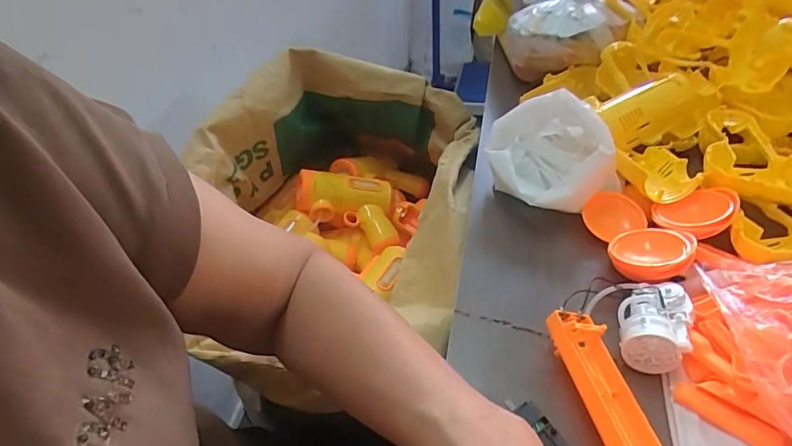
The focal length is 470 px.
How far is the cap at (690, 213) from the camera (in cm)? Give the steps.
Endpoints: (654, 222), (738, 196)
Real size ≈ 7.6 cm
Size in the image = √((738 − 654)² + (222 − 196)²) = 88 px
Distance = focal length × real size / size in the image = 470 × 7.6 / 88 = 40.6 cm
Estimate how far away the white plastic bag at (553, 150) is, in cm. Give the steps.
Endpoints: (485, 150), (616, 150)
Real size ≈ 12.4 cm
Size in the image = 616 − 485 = 131 px
Distance = focal length × real size / size in the image = 470 × 12.4 / 131 = 44.5 cm
